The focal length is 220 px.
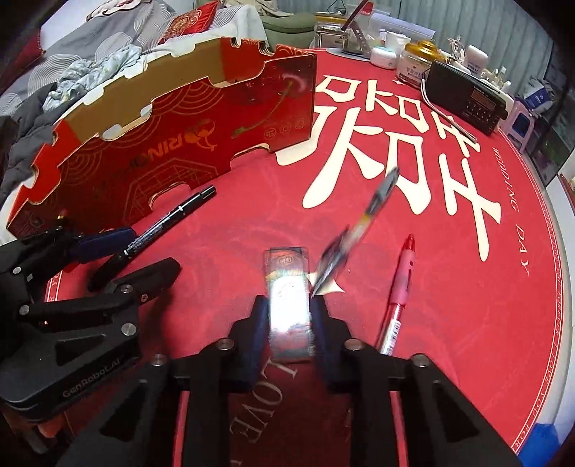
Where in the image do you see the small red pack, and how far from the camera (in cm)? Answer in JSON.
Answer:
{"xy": [289, 309], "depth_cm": 11.7}

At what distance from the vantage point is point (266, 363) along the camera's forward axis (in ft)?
0.368

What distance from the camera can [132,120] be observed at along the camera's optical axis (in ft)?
0.792

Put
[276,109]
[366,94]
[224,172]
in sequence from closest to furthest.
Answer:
[276,109] < [224,172] < [366,94]

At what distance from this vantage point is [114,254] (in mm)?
134

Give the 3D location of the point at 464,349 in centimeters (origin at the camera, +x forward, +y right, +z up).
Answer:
(10.8, 12.4, -7.4)

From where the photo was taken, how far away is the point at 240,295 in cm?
13.1

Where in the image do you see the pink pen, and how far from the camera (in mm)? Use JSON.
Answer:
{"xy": [400, 284], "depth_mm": 123}

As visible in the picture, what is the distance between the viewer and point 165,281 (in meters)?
0.120

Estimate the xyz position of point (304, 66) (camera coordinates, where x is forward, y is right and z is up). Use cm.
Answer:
(12.7, 1.1, 13.4)

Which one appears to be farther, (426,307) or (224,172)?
(224,172)

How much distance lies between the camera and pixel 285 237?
150 millimetres

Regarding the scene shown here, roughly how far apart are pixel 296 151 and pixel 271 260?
115 mm

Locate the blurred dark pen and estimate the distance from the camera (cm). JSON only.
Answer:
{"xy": [359, 230], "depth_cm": 14.5}

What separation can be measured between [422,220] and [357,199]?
0.190 feet

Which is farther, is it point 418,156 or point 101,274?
point 418,156

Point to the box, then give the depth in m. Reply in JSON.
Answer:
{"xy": [173, 144], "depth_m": 0.127}

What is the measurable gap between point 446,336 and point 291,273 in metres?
0.116

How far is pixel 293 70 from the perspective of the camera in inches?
4.93

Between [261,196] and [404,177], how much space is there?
0.430ft

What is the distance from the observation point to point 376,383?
0.185 ft

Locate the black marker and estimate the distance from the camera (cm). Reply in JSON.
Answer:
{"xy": [165, 225], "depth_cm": 14.8}
